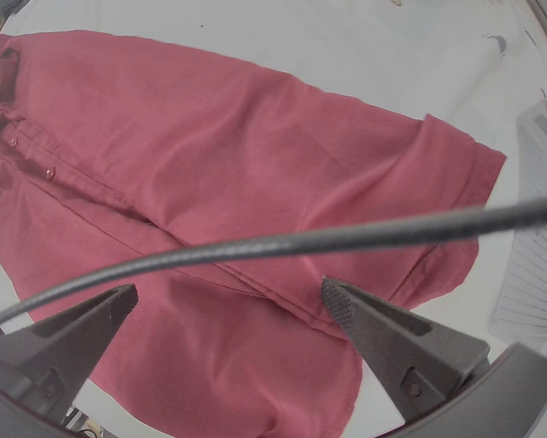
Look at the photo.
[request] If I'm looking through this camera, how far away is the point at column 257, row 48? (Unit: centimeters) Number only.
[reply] 11.5
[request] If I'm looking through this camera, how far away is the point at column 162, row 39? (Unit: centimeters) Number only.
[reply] 11.1
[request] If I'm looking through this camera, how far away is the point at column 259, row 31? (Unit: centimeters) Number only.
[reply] 11.5
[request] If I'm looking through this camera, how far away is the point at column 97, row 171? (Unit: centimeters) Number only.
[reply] 9.6
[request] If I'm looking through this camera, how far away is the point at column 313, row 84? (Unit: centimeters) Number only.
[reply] 11.8
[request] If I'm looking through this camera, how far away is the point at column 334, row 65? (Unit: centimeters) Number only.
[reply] 11.8
